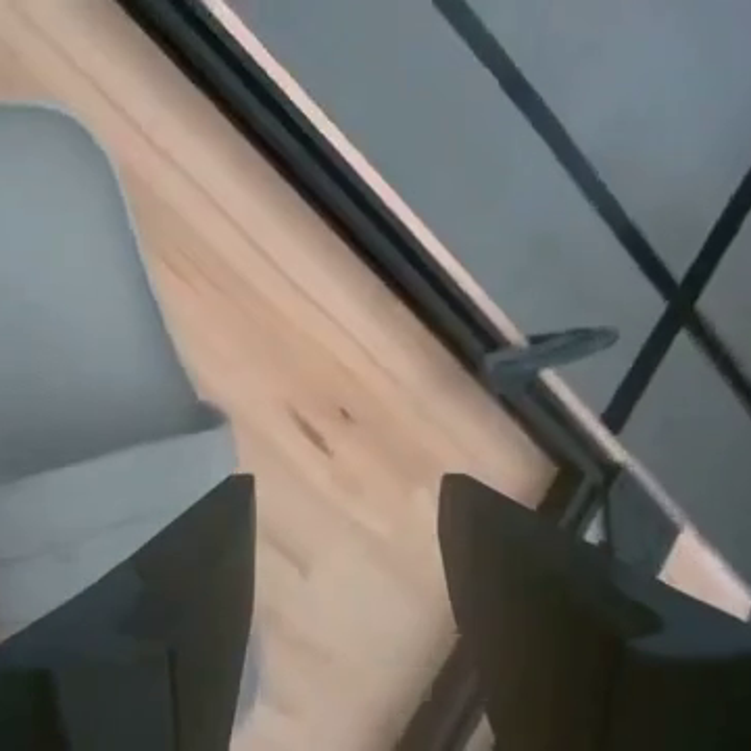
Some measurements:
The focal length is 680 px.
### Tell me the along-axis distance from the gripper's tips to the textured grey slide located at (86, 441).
~12 cm

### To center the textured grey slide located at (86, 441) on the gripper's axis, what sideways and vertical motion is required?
8 cm left, 5 cm down

